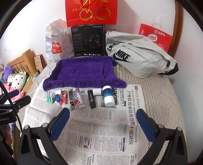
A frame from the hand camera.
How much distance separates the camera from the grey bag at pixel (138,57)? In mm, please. about 323 mm
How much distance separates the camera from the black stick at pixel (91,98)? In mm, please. about 291 mm
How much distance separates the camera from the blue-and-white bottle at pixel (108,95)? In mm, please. about 272 mm
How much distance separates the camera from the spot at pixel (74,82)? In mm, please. about 319 mm
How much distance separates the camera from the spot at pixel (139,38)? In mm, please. about 322 mm
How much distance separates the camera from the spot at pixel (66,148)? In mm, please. about 166 mm
